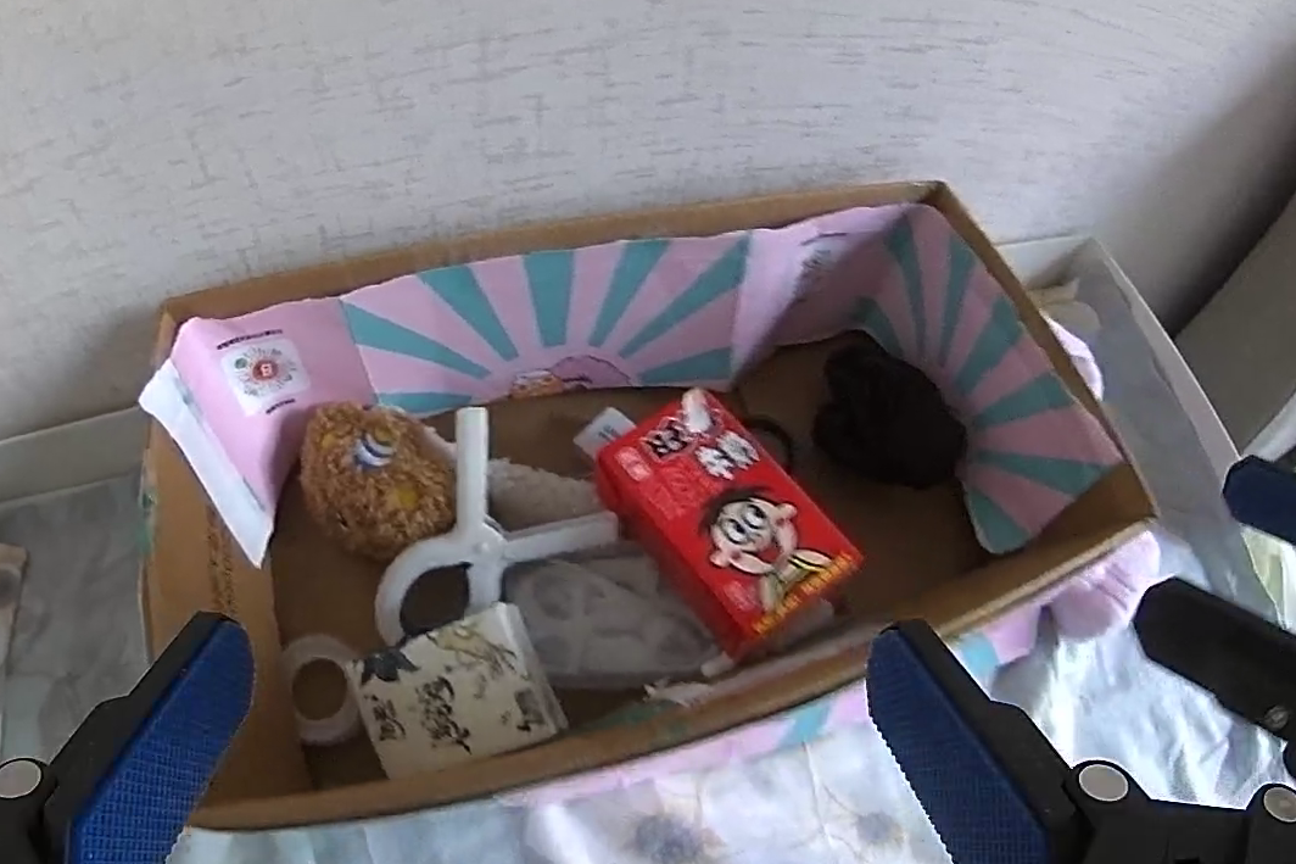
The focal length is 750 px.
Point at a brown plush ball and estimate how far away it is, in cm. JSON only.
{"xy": [368, 477], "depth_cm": 28.7}
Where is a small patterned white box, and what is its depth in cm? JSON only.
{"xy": [459, 696], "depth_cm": 25.1}
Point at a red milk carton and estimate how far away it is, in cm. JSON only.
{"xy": [727, 525], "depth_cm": 25.8}
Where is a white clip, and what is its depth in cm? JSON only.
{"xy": [471, 538], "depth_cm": 28.4}
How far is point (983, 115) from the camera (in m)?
0.268
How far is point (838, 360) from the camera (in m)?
0.330
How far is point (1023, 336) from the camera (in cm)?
25.3
